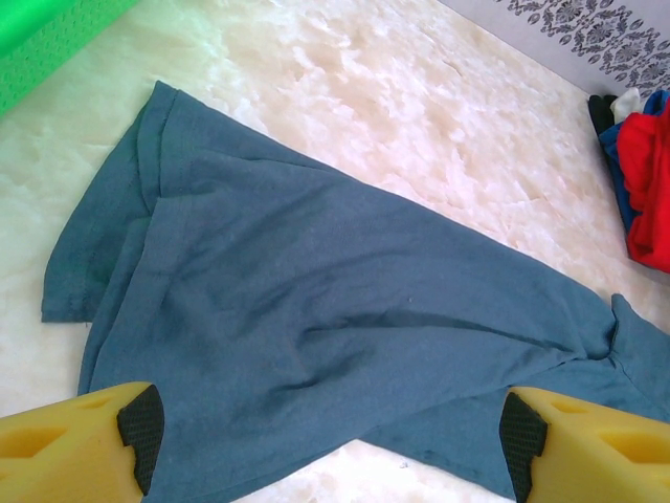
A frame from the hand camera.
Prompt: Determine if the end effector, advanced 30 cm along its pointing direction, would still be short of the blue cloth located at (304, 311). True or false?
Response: False.

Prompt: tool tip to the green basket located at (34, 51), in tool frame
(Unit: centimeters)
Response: Left: 14.8 cm, up: 7.4 cm, forward: 15.6 cm.

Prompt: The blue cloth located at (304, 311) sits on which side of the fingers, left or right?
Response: Left.

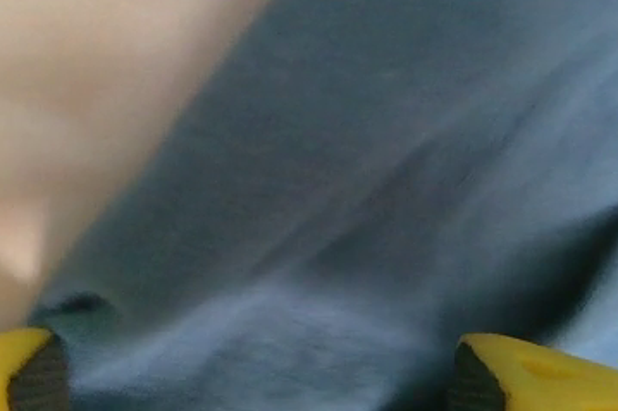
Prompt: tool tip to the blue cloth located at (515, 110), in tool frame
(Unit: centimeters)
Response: Right: 3.5 cm, up: 3.2 cm, forward: 1.5 cm.

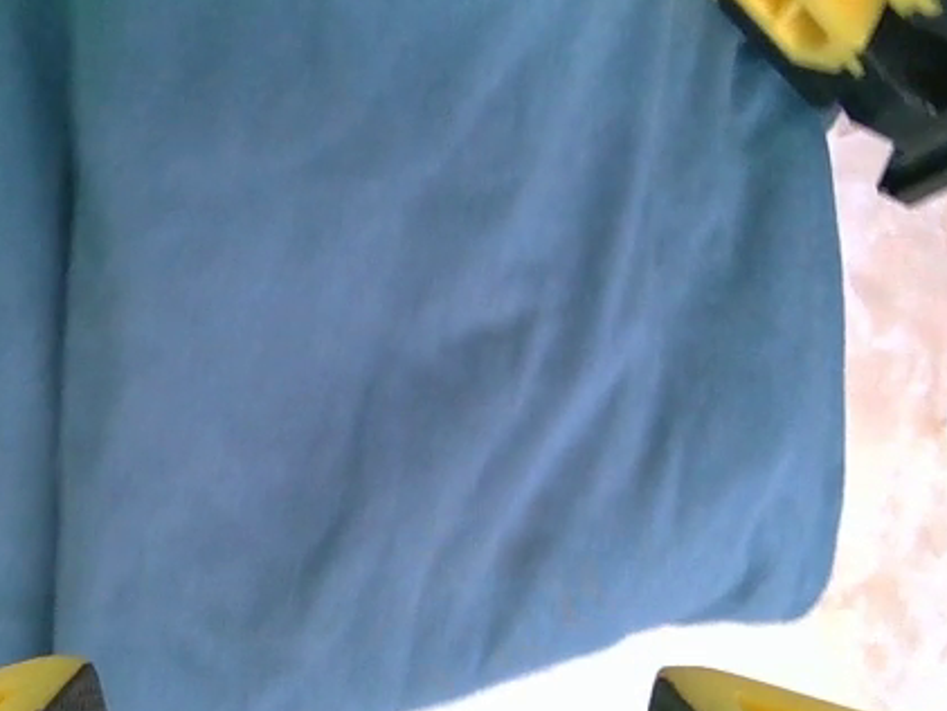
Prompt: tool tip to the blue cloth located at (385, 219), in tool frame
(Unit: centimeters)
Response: Right: 0.2 cm, up: 2.6 cm, forward: 9.4 cm.

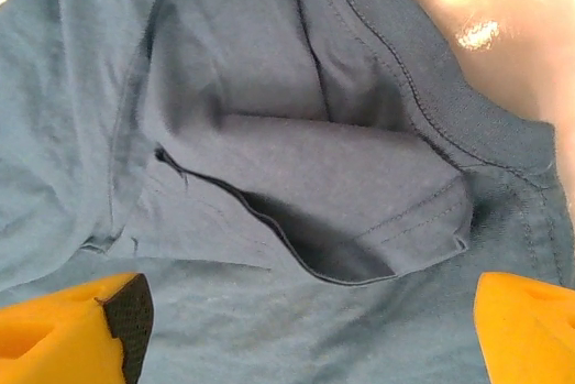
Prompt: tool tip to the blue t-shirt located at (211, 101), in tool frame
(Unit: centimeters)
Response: Left: 4.3 cm, up: 0.3 cm, forward: 10.5 cm.

